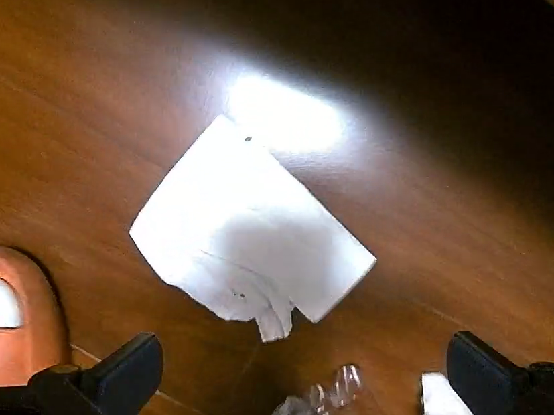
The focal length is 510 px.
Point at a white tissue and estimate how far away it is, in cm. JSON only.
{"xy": [230, 231], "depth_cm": 31.3}
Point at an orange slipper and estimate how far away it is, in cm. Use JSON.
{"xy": [3, 355], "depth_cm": 27.1}
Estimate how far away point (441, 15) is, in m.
0.29
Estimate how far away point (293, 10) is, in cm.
29.3
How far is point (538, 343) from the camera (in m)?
0.33
